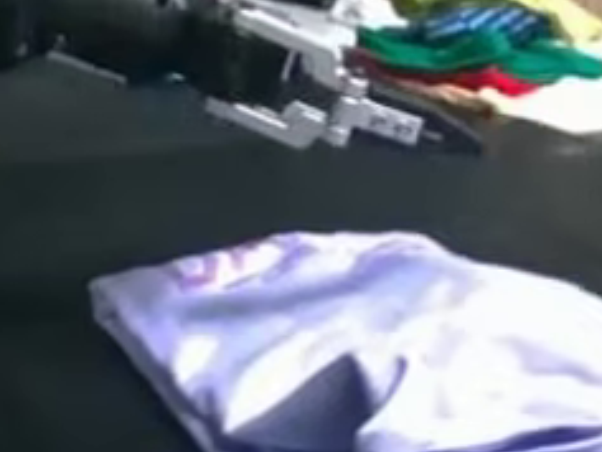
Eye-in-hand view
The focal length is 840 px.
Prompt: does the spot at x=420, y=339 exceed 420 millimeters in distance from the camera
Response: No

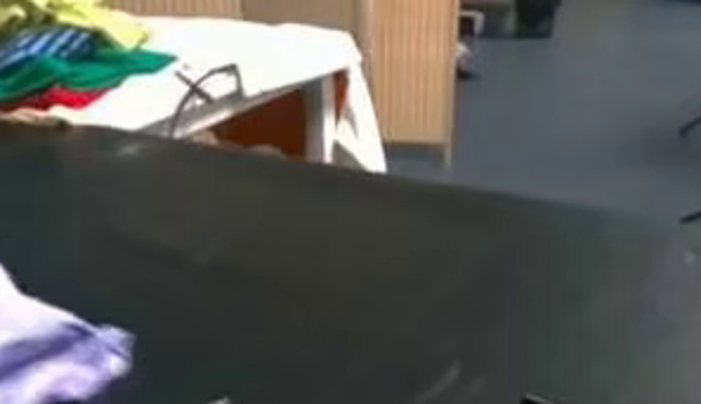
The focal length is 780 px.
Prompt: does the spot at x=447, y=341 exceed 200 millimeters in distance from the camera
Response: Yes

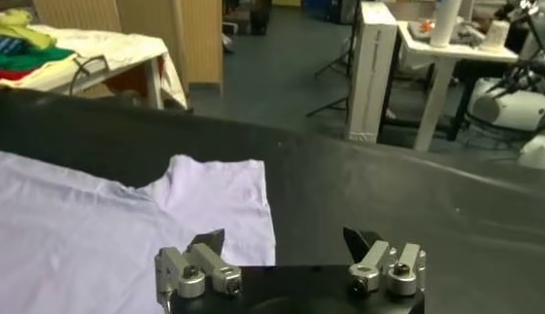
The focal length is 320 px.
Prompt: does the spot at x=14, y=295 exceed 200 millimeters in distance from the camera
Response: Yes

